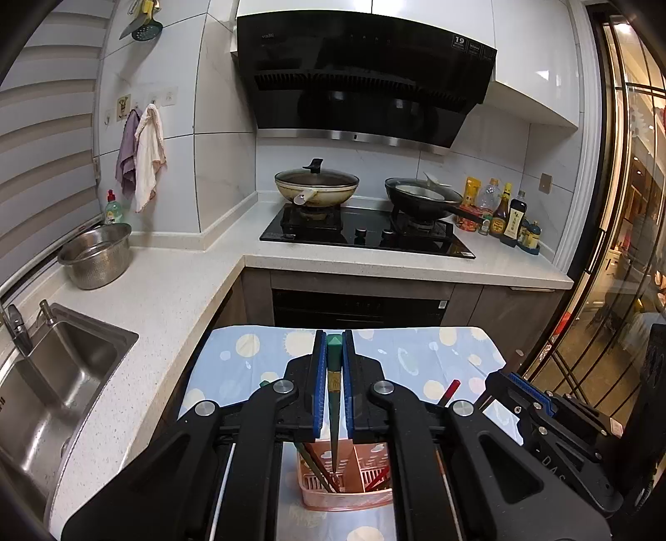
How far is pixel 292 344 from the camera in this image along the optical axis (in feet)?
1.64

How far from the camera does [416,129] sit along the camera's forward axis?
947mm

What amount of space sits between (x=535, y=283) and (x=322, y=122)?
108.3 cm

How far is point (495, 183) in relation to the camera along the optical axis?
41.46 inches

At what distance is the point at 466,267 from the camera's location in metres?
0.76

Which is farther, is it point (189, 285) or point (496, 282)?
point (496, 282)

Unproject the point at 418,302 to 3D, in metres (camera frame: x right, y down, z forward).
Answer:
(0.278, 0.106, 0.806)

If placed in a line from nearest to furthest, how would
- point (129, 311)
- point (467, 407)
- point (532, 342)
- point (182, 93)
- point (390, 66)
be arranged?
point (467, 407) < point (129, 311) < point (182, 93) < point (390, 66) < point (532, 342)

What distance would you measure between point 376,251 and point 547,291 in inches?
29.87

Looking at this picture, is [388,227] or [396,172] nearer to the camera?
[388,227]

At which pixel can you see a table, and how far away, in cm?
(416, 353), 51.1 cm

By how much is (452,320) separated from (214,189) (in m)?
0.95

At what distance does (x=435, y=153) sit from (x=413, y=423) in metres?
1.23

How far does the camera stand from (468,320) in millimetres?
851

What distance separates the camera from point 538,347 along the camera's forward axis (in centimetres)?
94.7

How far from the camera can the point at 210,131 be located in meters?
0.64

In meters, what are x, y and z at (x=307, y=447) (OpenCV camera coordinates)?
(-0.026, 0.173, 0.206)

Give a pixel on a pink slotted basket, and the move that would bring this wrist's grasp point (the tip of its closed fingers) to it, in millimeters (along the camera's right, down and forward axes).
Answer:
[346, 487], offset (17, 269, 131)

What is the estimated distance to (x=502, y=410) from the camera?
37.1cm

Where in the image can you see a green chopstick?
[333,399]
